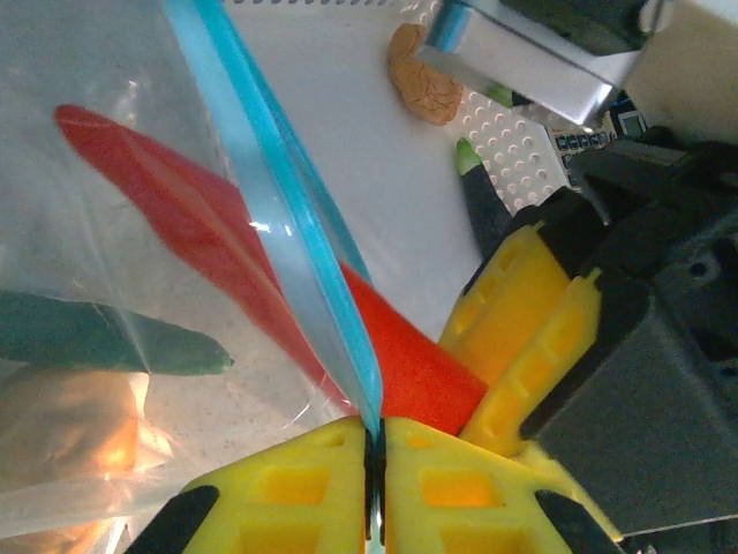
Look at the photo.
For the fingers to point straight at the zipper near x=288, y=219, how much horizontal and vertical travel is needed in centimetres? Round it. 2 centimeters left and 4 centimeters up in the gripper frame.
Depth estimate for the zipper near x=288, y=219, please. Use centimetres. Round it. About 8 centimeters.
